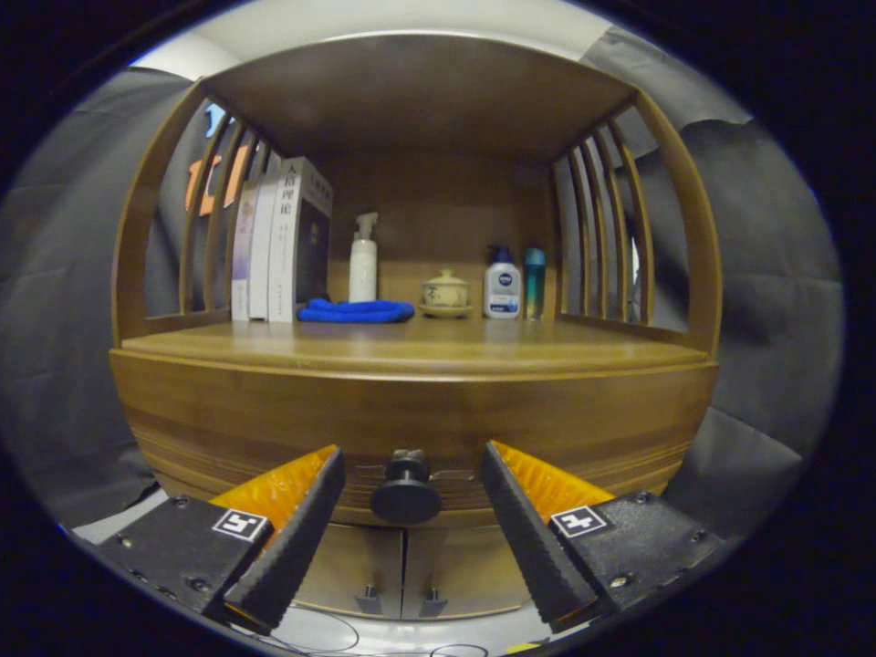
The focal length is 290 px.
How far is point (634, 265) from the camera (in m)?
0.282
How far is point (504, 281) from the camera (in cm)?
46.6
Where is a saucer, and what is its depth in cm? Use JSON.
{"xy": [447, 313], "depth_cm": 43.9}
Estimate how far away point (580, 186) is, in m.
0.366
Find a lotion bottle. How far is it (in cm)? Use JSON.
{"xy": [502, 285], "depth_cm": 46.8}
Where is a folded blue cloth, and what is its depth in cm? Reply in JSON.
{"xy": [355, 311], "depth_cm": 37.3}
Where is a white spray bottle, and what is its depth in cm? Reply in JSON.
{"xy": [363, 260], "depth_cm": 45.8}
